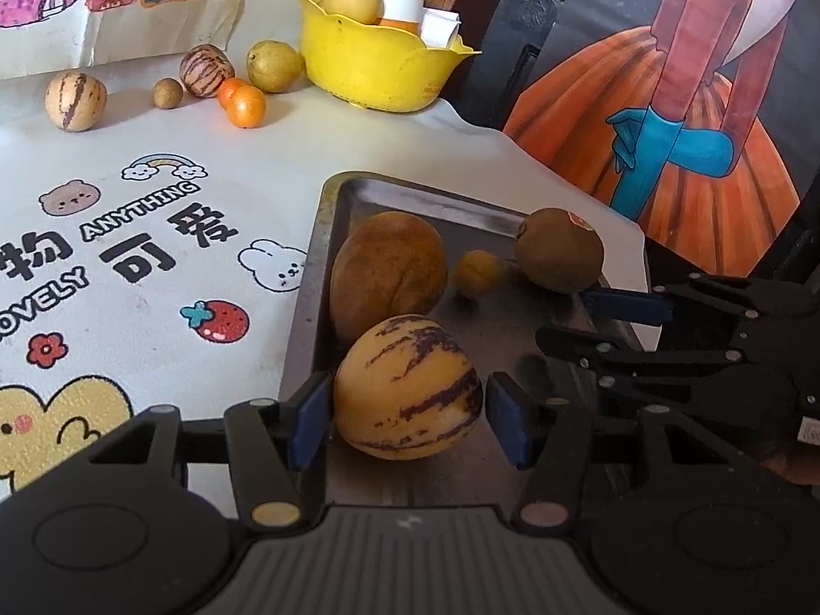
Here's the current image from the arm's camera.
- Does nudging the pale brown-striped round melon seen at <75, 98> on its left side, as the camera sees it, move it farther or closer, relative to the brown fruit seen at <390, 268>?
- Closer
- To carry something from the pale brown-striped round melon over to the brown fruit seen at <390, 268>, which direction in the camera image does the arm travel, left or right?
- Right
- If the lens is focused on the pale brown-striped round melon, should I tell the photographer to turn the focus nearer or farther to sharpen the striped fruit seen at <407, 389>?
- Nearer
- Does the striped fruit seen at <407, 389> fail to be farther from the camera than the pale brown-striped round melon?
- Yes
